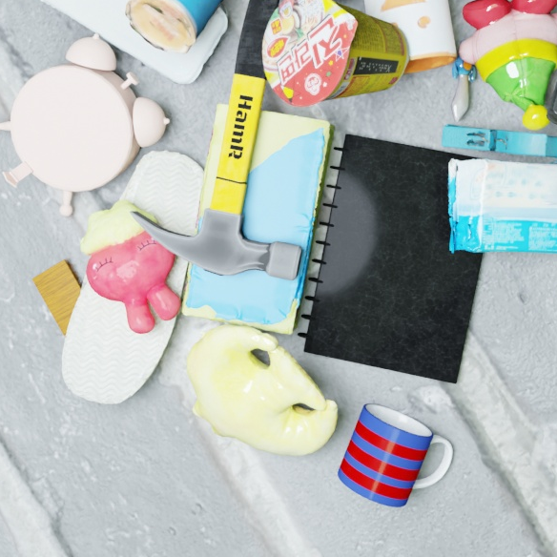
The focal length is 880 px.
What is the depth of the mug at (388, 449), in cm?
88.8
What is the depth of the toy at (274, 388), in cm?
88.5
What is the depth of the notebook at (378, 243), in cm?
90.4
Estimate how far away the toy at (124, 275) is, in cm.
87.5
